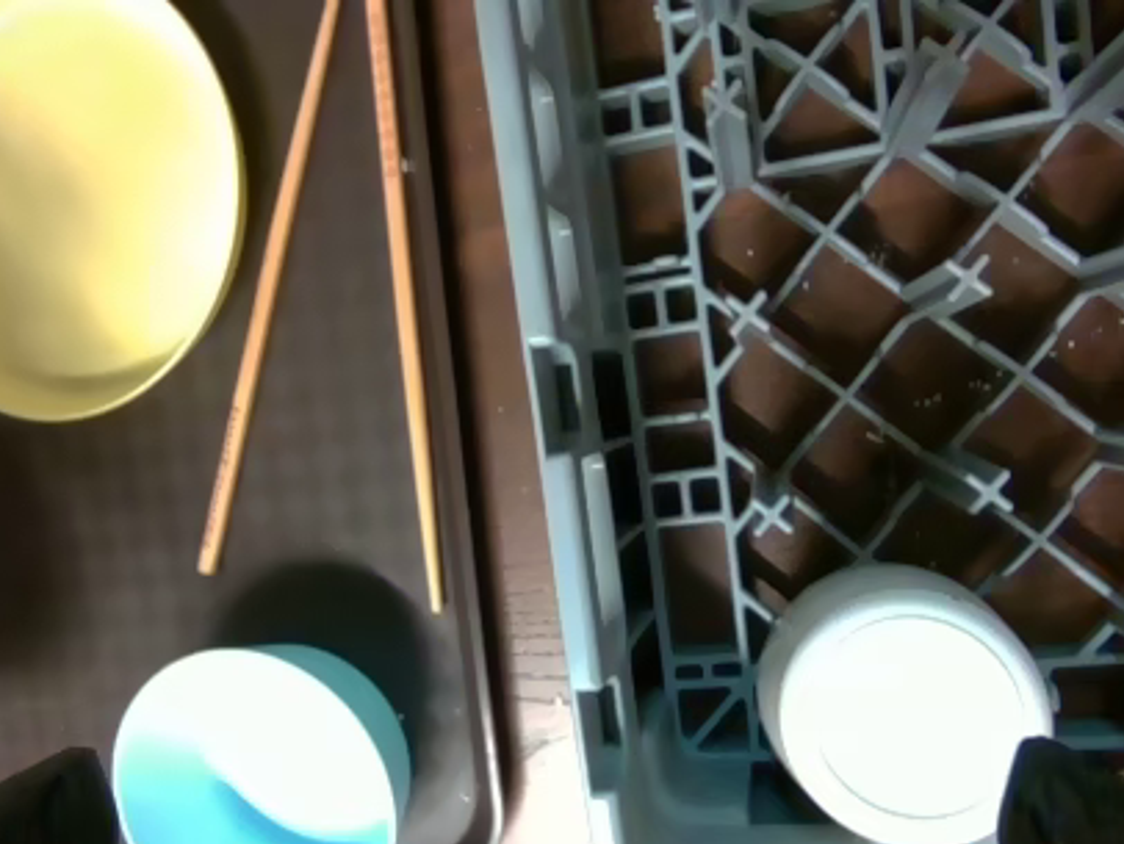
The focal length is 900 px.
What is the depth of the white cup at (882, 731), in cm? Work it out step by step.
Real size ≈ 5.9 cm
Opposite edges: (832, 817), (966, 591)
Apparent size = sqrt((966 - 832)^2 + (817 - 591)^2) = 263 px
Distance from the camera = focal length * real size / apparent size = 900 * 5.9 / 263 = 20.2 cm
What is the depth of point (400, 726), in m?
0.364
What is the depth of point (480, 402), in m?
0.344
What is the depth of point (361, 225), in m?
0.347
